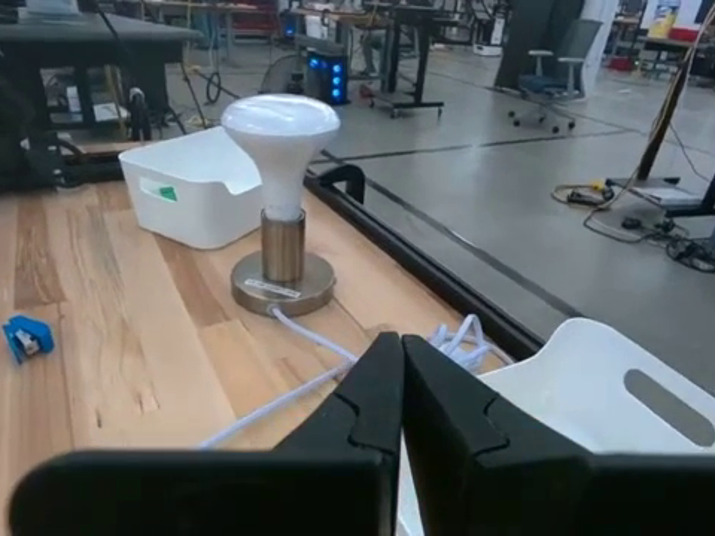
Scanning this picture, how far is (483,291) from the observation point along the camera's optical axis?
7.081ft

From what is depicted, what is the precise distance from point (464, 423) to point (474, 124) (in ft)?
16.21

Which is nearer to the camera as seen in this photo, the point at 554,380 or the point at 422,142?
the point at 554,380

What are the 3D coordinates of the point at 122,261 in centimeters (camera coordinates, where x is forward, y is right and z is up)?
(48.9, -23.8, 0.7)

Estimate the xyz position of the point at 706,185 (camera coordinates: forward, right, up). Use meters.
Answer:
(3.209, 2.320, 0.549)

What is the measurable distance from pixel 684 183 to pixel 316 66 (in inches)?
124.12

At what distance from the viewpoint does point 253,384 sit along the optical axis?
1.165 ft

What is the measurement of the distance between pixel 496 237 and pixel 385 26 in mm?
2755

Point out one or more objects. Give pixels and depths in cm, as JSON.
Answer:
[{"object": "lamp", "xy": [282, 201], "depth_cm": 41.3}, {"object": "wooden table", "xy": [103, 319], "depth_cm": 40.6}, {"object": "white bin", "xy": [630, 402], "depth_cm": 30.3}]

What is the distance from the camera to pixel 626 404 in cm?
30.5

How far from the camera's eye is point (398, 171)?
3407 mm

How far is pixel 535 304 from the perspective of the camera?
2.10 meters

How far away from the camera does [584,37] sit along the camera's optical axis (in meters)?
4.68

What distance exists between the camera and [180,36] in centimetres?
107.9

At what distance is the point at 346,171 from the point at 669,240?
8.972 ft

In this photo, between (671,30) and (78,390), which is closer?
(78,390)

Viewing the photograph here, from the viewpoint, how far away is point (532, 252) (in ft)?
8.25

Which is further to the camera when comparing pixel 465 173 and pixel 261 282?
pixel 465 173
